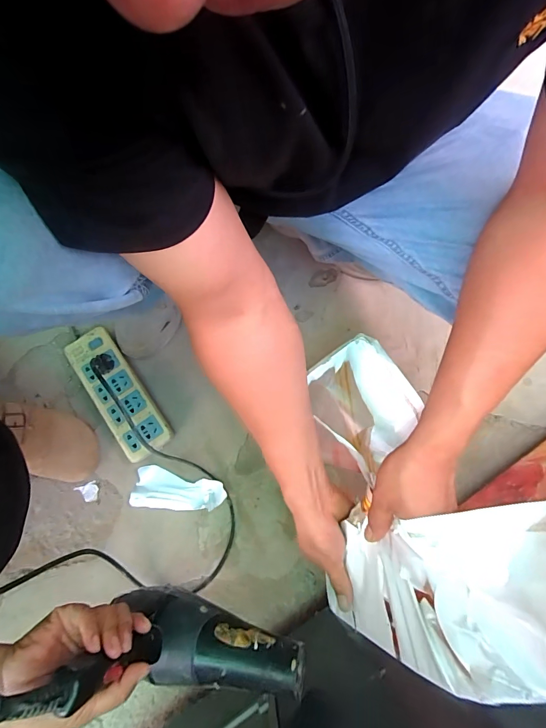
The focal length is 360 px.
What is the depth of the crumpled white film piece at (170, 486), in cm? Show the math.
Edge pixels: (134, 485), (227, 494)
True size ≈ 15.0 cm
Size in the image = sqrt((227 - 134)^2 + (494 - 485)^2) = 93 px
Distance from the camera = focal length * true size / size in the image = 360 * 15.0 / 93 = 58.1 cm
